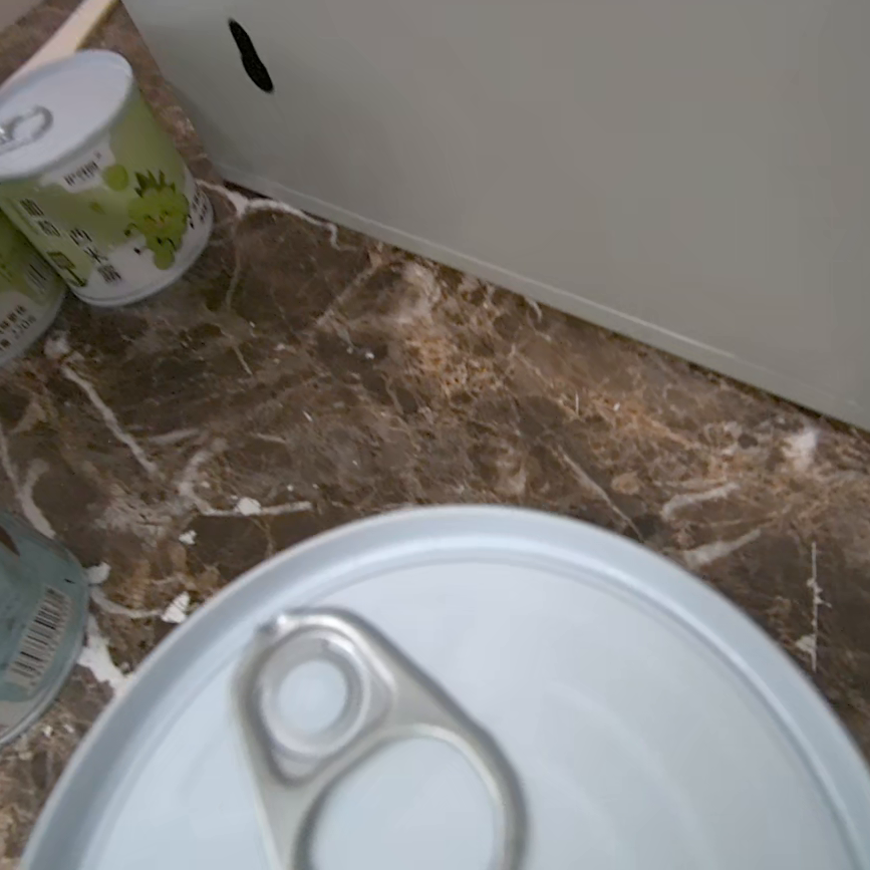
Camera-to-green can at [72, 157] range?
about 25.3 cm

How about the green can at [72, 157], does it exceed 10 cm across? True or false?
false

